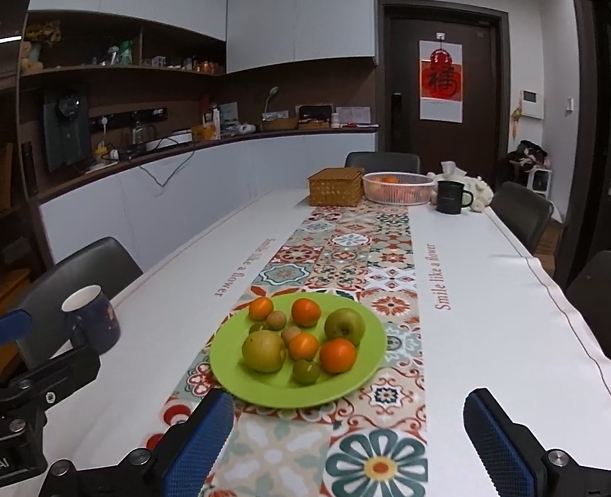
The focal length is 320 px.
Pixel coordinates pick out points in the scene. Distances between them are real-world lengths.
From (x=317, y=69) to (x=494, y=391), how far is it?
2381mm

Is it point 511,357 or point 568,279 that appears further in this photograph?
point 568,279

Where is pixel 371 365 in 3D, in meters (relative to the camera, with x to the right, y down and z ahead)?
(0.071, 0.127, 0.325)

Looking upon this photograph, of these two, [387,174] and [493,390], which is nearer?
[493,390]

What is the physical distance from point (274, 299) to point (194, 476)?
404mm

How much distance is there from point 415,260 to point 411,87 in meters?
2.10

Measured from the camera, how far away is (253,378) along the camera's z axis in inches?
13.21

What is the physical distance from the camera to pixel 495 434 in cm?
7.1

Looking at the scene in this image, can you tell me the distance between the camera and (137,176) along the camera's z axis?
3.997 feet

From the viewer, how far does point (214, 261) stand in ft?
2.29

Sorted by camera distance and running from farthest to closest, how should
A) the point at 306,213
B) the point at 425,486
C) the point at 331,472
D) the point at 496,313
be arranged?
1. the point at 306,213
2. the point at 496,313
3. the point at 331,472
4. the point at 425,486

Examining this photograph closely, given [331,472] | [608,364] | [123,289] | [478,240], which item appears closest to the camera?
[331,472]

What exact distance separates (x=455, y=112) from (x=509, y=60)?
0.65 meters

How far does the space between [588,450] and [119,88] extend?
86.64 inches

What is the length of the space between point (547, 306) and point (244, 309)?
1.649 feet

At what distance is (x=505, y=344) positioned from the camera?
0.35m

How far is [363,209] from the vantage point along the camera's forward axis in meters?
0.99

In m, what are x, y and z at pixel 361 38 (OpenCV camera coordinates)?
(0.299, -1.378, 1.704)

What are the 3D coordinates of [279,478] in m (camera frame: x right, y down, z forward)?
(-0.030, 0.198, 0.225)

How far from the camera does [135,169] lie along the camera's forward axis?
1200mm

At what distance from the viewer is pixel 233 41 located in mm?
1900

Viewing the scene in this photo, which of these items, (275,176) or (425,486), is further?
(275,176)

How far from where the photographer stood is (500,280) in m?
0.52
